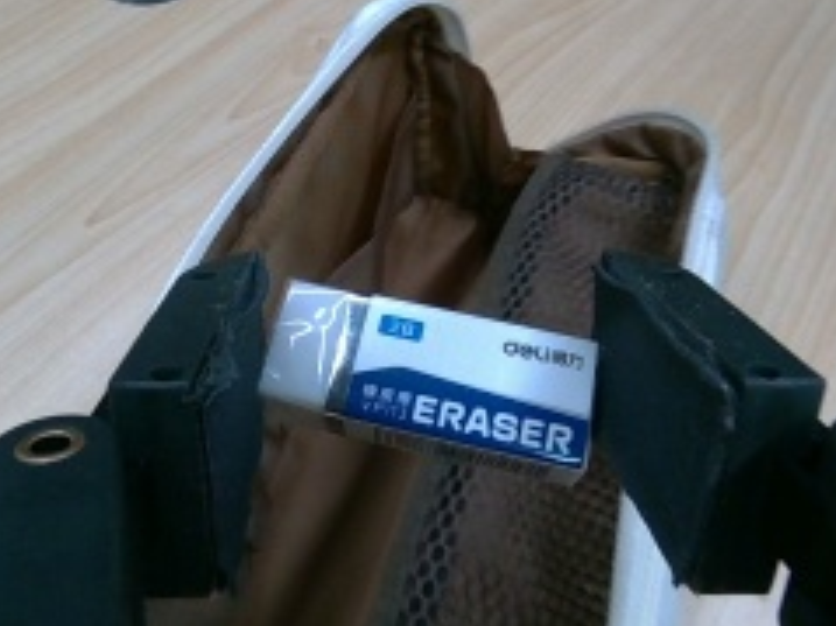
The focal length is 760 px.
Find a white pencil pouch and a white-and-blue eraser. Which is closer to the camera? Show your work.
White pencil pouch: pixel (459, 229), depth ≈ 28.5 cm
White-and-blue eraser: pixel (431, 386), depth ≈ 9.6 cm
Compare the depths: 9.6 < 28.5
Closer to the camera: white-and-blue eraser
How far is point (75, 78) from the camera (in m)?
0.328
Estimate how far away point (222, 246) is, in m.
0.155
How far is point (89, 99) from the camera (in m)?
0.321
